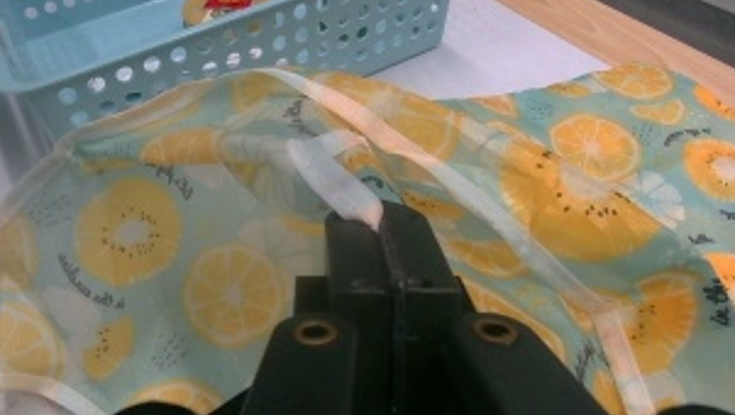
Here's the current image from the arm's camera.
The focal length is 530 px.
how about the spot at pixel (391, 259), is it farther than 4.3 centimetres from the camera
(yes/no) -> yes
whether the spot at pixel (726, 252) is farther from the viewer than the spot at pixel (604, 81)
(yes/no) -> no
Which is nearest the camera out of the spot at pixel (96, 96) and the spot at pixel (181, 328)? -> the spot at pixel (181, 328)
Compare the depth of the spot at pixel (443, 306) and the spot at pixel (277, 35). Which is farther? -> the spot at pixel (277, 35)
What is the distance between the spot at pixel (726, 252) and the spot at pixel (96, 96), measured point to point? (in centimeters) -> about 32.8 centimetres
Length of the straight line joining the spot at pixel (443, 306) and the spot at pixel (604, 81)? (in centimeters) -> about 32.5 centimetres
